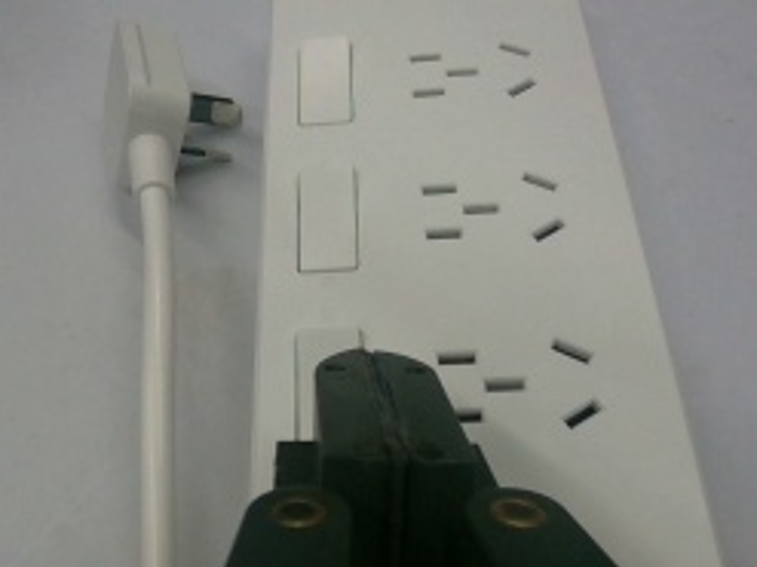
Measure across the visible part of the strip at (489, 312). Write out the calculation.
Real size ~ 8.4 cm
Opposite edges: (258, 312), (657, 312)
Size in pixels = 657 - 258 = 399 px
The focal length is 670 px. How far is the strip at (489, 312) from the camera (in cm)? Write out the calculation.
Distance from the camera = focal length * real size / size in pixels = 670 * 8.4 / 399 = 14.1 cm
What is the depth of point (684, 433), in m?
0.128
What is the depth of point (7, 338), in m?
0.180
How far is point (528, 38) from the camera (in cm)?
17.3
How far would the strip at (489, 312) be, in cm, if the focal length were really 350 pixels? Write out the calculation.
Distance from the camera = focal length * real size / size in pixels = 350 * 8.4 / 399 = 7.4 cm
